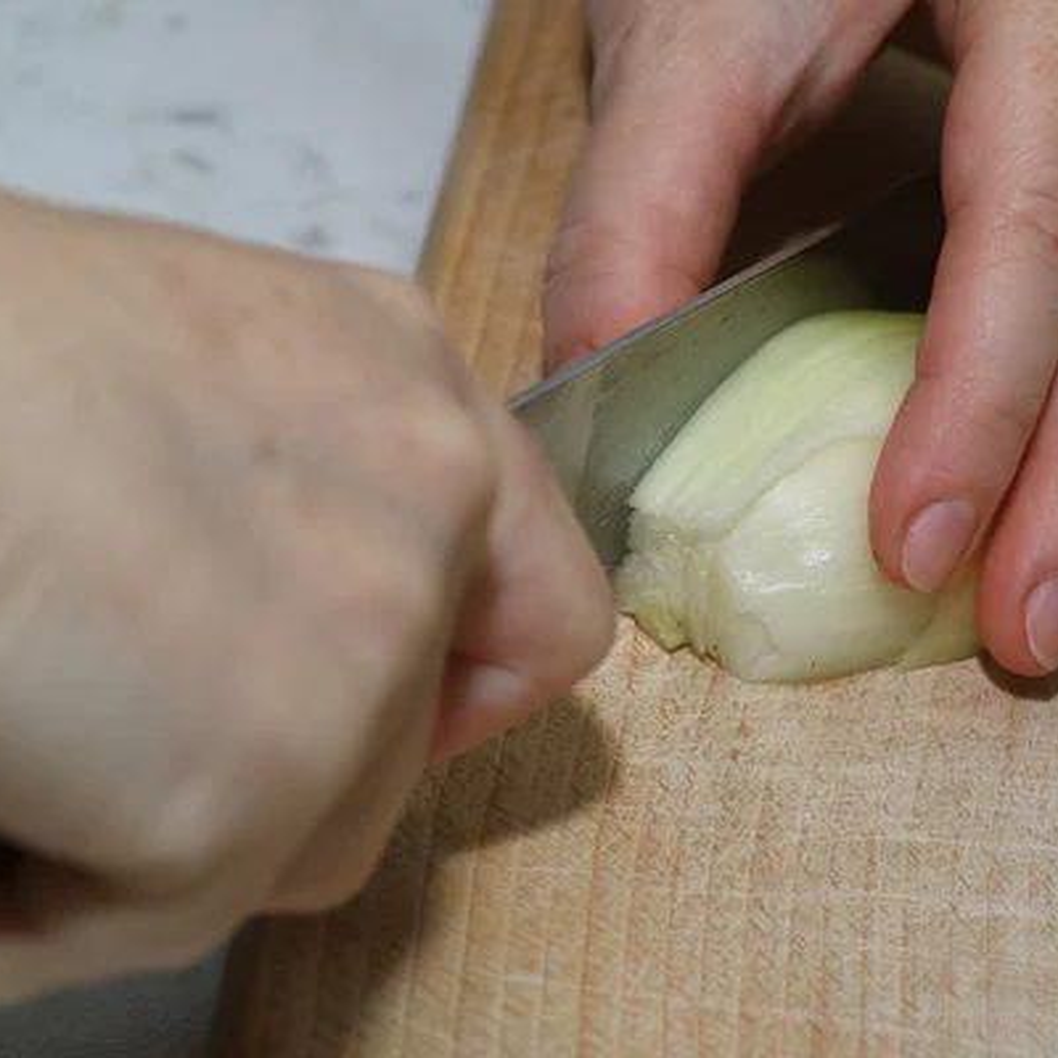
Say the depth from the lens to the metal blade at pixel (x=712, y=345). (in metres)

Around 0.343 metres

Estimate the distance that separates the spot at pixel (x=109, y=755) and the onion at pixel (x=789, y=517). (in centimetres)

Around 13.3 centimetres

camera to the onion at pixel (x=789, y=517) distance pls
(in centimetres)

Around 33.8 centimetres

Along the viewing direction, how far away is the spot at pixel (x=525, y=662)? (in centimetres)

Around 27.2 centimetres

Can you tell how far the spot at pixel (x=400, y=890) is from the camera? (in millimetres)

Around 311 millimetres

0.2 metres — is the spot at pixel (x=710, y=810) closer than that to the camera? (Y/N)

N

